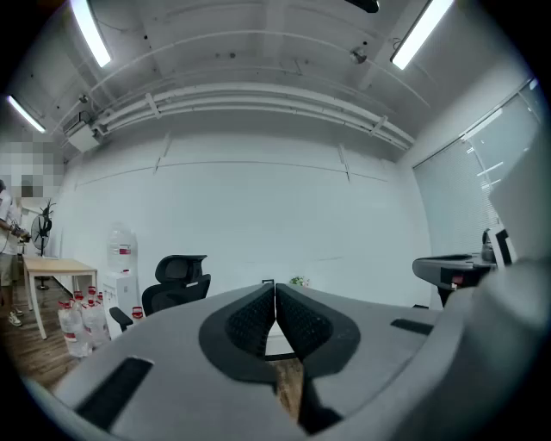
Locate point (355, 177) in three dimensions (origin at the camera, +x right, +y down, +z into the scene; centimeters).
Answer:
(115.5, -60.6, 164.6)

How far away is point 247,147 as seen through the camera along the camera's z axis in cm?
153.0

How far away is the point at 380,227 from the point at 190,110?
2.942 meters

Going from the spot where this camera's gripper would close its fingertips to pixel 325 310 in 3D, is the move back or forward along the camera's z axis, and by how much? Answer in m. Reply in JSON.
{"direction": "back", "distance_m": 0.047}

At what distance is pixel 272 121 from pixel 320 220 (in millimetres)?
1647

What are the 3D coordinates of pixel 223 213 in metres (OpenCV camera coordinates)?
(-0.523, -0.070, 1.277)

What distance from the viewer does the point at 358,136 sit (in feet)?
6.461

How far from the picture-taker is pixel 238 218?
50.65 inches

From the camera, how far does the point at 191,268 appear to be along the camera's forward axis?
0.641m

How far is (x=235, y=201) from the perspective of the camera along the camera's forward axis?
4.352 ft

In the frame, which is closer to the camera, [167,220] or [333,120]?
[167,220]

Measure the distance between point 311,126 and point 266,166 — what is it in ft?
3.913

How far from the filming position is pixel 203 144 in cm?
146.9

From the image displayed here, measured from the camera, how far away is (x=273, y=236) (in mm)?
1284

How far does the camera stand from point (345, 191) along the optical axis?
1.553m

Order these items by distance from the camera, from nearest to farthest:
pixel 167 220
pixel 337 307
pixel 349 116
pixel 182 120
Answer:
pixel 337 307 → pixel 167 220 → pixel 349 116 → pixel 182 120

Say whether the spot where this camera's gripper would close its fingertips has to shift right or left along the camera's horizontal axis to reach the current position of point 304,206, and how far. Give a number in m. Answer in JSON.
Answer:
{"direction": "right", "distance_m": 0.321}

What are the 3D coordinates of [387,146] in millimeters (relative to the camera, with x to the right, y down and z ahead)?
(2488, -1612, 2093)

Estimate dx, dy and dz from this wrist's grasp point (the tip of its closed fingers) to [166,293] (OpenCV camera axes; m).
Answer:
(-0.548, 0.314, 0.378)

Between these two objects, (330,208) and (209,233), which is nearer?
(209,233)

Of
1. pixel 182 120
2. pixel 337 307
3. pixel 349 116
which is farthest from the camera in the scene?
pixel 182 120

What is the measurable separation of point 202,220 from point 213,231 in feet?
0.569

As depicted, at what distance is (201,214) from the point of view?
124.5 cm

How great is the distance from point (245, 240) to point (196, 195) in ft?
2.417

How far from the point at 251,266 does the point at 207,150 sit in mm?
1509

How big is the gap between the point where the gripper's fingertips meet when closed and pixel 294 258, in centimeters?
120.2

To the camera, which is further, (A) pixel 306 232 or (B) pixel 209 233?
(A) pixel 306 232
